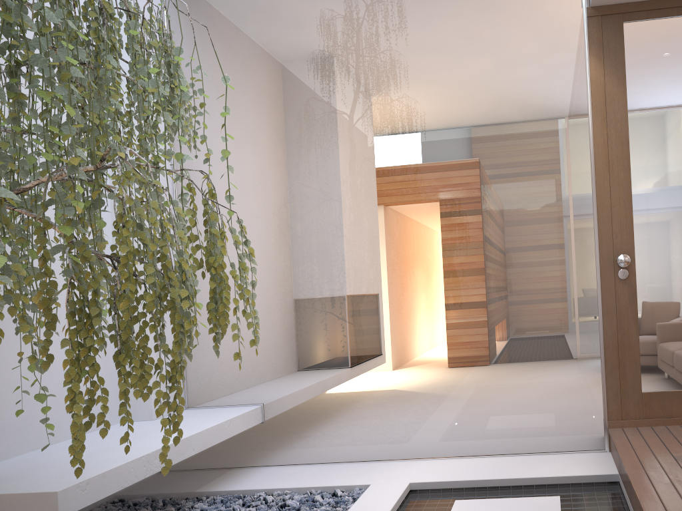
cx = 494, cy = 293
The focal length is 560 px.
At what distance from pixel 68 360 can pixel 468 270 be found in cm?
224

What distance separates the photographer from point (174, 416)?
1425 mm

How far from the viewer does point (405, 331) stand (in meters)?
3.38

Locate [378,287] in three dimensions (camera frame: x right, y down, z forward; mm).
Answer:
(-727, -34, 3390)

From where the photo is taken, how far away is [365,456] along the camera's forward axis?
3.41m

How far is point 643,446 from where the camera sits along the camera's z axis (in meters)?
2.88

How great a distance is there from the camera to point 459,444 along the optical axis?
3358 millimetres

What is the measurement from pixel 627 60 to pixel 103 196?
2.68m

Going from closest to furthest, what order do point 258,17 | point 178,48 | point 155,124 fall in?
point 178,48 → point 155,124 → point 258,17

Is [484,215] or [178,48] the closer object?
[178,48]

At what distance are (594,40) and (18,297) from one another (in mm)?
2969

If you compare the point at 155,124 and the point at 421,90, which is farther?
the point at 421,90

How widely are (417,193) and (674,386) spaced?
1.91 meters

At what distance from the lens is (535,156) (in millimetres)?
3301

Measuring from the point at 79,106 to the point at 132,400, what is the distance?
1975 millimetres

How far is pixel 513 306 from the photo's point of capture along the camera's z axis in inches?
131

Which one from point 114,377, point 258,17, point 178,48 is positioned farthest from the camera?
point 258,17

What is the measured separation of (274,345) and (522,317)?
5.04ft

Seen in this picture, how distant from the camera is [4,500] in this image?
2027 millimetres

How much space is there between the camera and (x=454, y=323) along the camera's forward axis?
3352 mm

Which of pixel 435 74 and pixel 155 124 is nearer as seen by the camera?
pixel 155 124

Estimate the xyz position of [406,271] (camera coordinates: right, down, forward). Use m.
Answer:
(-0.56, -0.13, 3.37)

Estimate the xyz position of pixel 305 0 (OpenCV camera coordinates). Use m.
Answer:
(-1.21, -1.78, 3.40)
